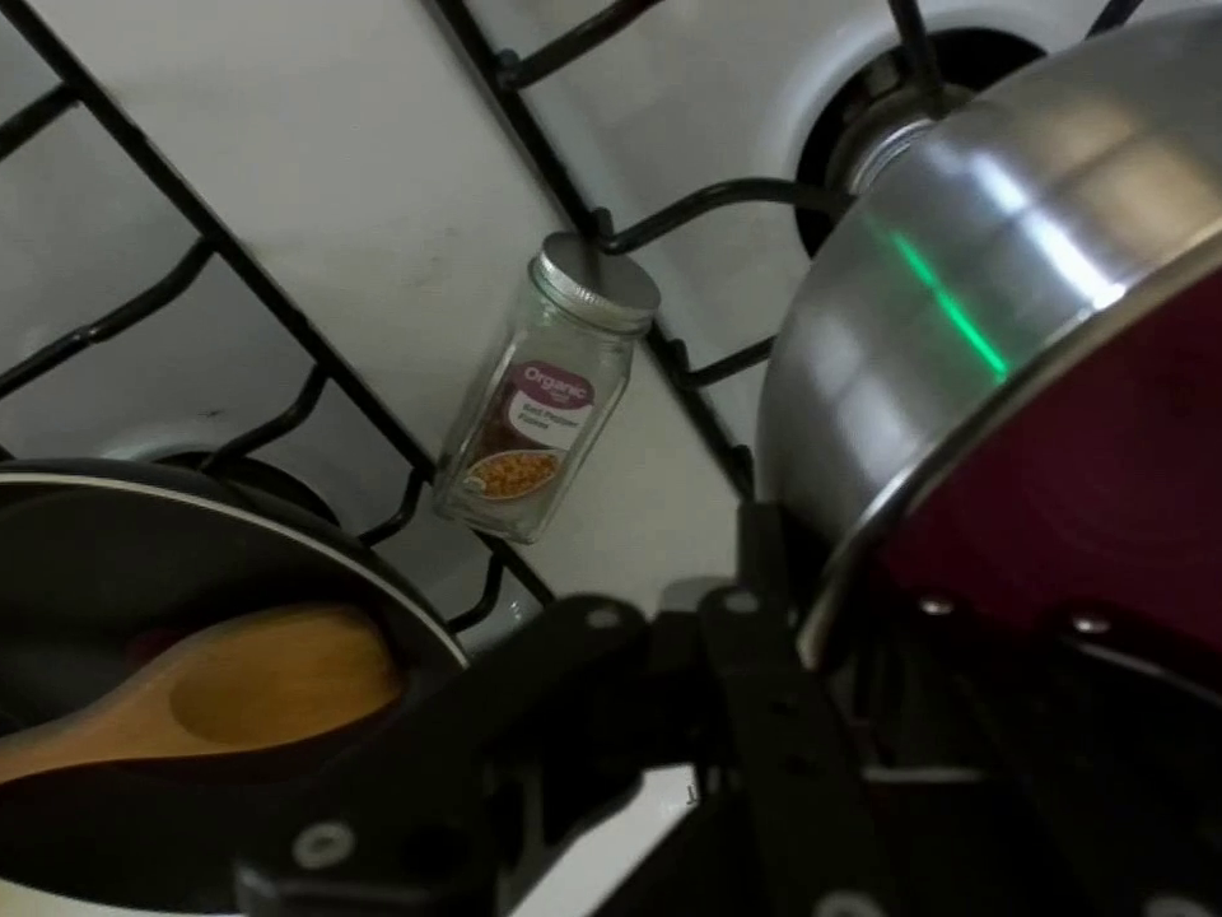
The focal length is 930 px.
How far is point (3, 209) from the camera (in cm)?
32.4
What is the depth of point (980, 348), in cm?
11.4
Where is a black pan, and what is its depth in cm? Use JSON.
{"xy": [1, 581], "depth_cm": 37.0}
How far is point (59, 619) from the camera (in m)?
0.389
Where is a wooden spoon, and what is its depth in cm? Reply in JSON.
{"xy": [284, 673], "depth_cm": 37.9}
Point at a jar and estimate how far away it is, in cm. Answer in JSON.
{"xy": [550, 383], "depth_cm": 29.9}
